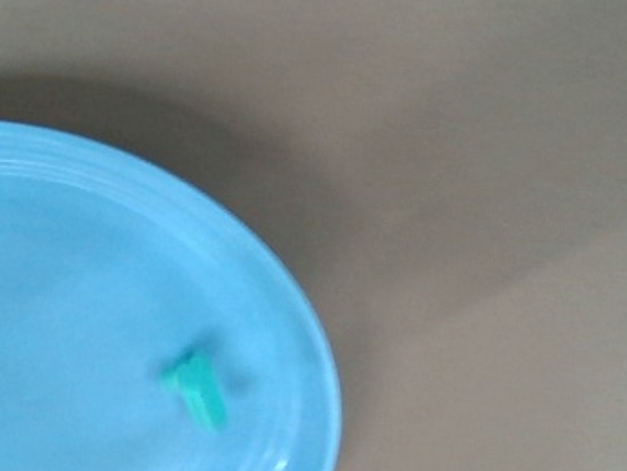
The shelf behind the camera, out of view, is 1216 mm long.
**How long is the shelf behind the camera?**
1216 mm

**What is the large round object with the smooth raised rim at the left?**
It looks like a plate.

**Does the spot at pixel (451, 442) sit beyond the 17 centimetres mark from the camera?**
Yes

**How far away does the spot at (197, 384) sit from the point where this was shot? I need it in cm. Leave out the unit.**
21.8

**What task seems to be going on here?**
Possibly moving a small object on or off a dish

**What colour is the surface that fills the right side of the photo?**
The surface is a greyish brown.

